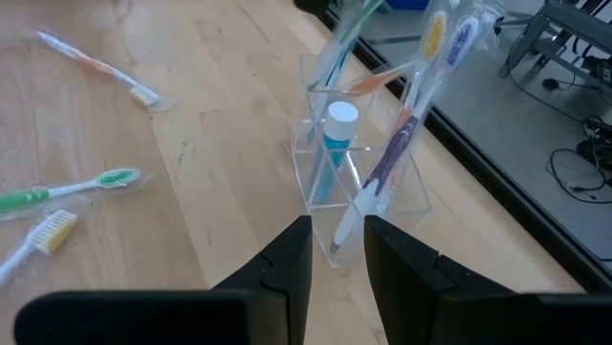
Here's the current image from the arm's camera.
Relative to the gripper, the holder near [403, 207] is on the right.
Which way the holder near [403, 207] moves to reach the green-bristled white toothbrush near [113, 178], left or right in the image: left.
